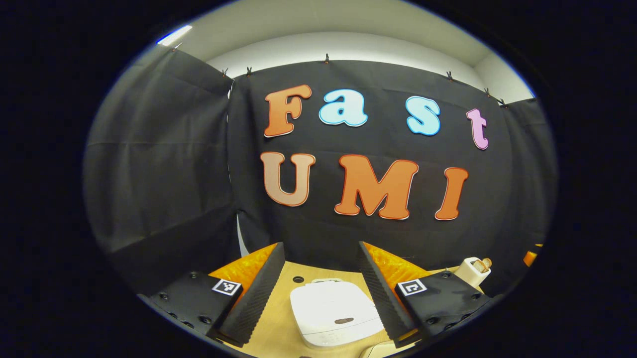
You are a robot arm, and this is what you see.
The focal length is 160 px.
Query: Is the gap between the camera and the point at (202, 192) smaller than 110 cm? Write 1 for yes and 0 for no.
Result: 1
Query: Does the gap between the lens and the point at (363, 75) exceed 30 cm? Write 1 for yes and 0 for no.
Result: 1
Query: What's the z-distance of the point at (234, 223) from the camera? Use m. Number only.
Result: 0.850
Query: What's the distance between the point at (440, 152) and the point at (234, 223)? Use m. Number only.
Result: 1.191
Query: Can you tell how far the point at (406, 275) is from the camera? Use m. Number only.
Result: 0.078
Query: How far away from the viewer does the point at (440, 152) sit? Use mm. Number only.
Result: 547
